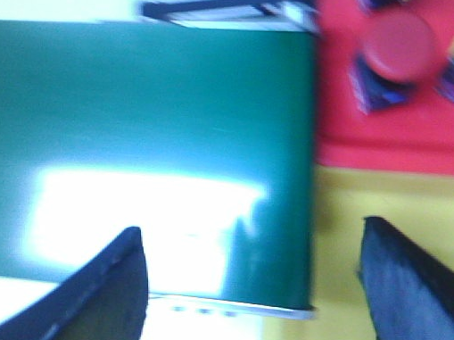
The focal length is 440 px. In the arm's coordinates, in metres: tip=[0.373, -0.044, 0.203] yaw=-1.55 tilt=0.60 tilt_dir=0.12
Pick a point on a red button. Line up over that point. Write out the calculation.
Red button: at (398, 47)
Where the gripper would land: (275, 249)
Gap right in the image ≈ 0.069 m
Gap up in the image ≈ 0.104 m
Image right, in the arm's axes = (cos(yaw), sin(yaw)) = (cos(-1.55), sin(-1.55)) = (0.021, -1.000)
Image up, in the arm's axes = (-sin(yaw), cos(yaw)) = (1.000, 0.021)
Move = gap right · image right + gap up · image up = 0.069 · (0.021, -1.000) + 0.104 · (1.000, 0.021) = (0.105, -0.067) m
Target = tip + move = (0.373, -0.044) + (0.105, -0.067) = (0.478, -0.111) m
Length of the move = √(0.105² + (-0.067)²) = 0.125 m
Lined up before moving (within 0.02 m)? 0.125 ≥ 0.02, so no
